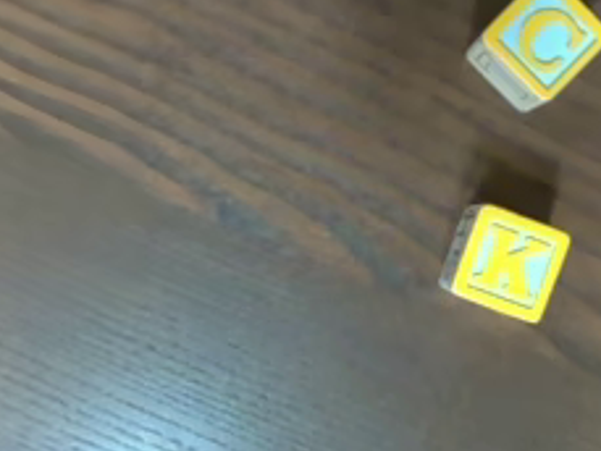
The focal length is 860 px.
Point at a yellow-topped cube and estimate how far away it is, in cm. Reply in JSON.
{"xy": [544, 38], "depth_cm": 26.4}
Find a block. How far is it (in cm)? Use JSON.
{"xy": [510, 250], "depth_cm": 26.7}
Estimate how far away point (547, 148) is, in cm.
29.5
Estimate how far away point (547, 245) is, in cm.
26.7
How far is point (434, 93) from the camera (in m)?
0.293
